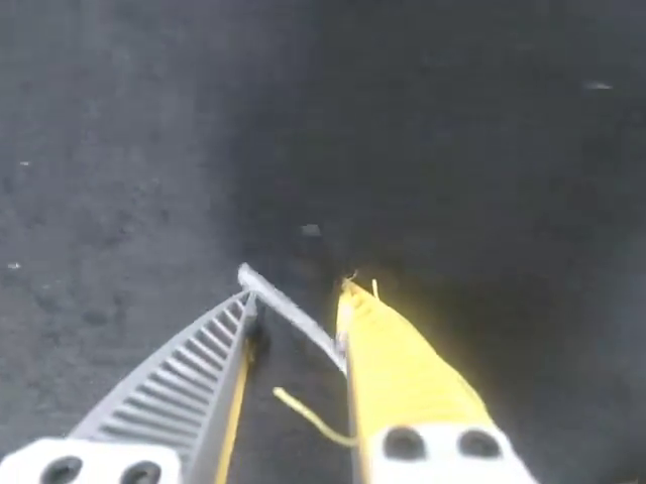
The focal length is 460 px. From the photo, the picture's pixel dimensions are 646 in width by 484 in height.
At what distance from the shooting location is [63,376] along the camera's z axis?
15.0 centimetres

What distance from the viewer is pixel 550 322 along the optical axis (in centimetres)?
14.2

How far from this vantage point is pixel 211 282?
0.454ft

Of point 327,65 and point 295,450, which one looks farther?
point 295,450

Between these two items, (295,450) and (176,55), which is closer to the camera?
(176,55)

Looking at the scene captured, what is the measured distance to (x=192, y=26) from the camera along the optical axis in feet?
0.380

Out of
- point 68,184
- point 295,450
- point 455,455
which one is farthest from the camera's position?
point 295,450

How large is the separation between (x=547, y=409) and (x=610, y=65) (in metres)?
0.107

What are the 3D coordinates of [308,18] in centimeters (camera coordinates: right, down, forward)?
(-0.1, -5.5, 11.5)

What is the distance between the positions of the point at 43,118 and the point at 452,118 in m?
0.109

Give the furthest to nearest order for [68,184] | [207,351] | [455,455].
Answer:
[68,184] > [207,351] > [455,455]

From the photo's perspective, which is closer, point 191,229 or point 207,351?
point 207,351

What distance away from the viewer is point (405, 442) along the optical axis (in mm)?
78

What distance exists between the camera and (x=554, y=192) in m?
0.128

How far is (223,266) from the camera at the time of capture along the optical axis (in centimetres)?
13.7

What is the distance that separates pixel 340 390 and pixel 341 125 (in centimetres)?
8.5

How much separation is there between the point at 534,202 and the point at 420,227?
1.27 inches

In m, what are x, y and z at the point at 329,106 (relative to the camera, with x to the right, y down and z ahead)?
(0.005, -0.035, 0.121)

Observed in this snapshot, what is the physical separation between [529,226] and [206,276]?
0.313ft

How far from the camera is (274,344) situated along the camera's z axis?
5.74 inches

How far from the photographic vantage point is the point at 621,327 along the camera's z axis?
142 millimetres

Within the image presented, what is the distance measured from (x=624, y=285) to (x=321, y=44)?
0.113 m

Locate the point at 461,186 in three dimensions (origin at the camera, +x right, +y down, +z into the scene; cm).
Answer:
(4.2, -1.4, 12.7)
